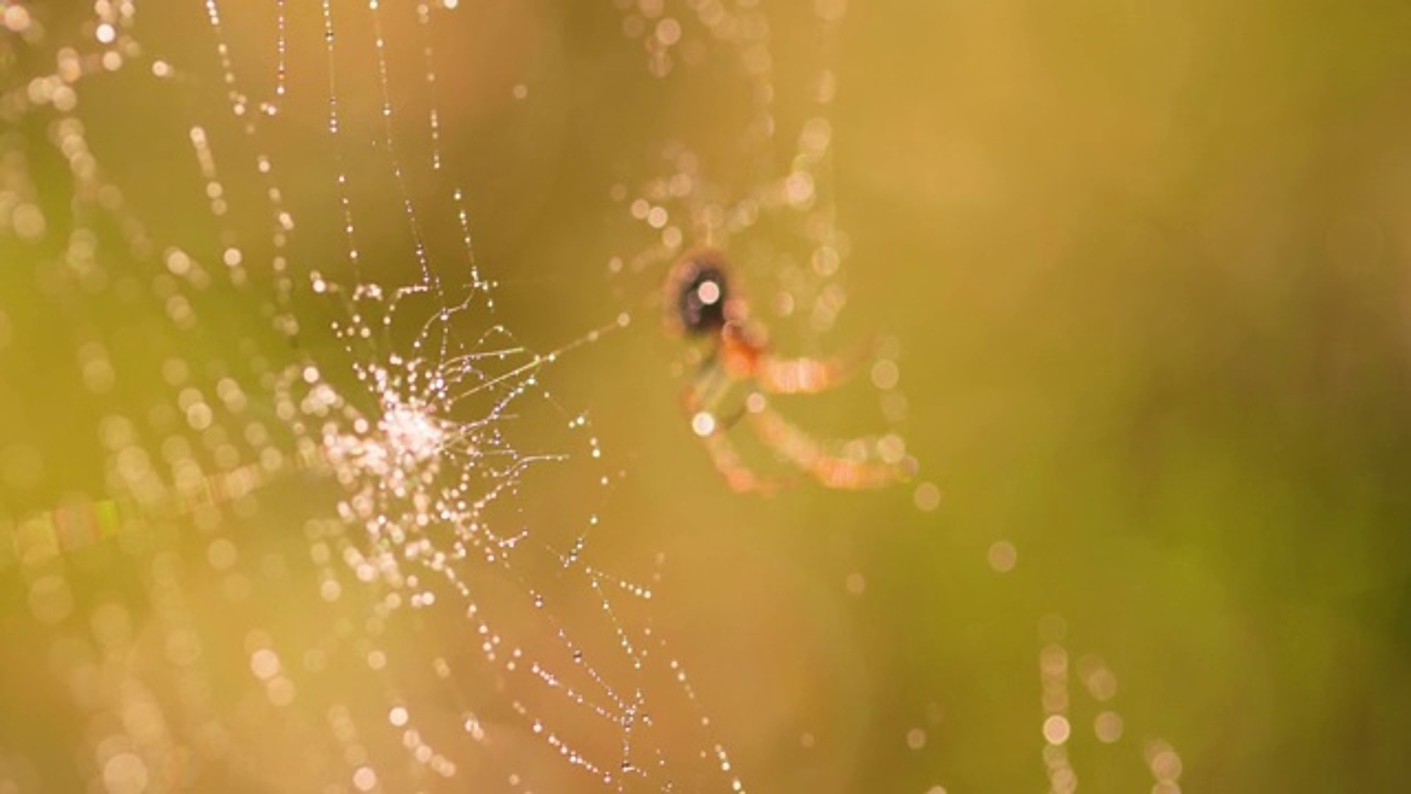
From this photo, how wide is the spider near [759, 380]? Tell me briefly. Just about 0.4 in.
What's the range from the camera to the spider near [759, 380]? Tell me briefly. It's about 4.3 in away.
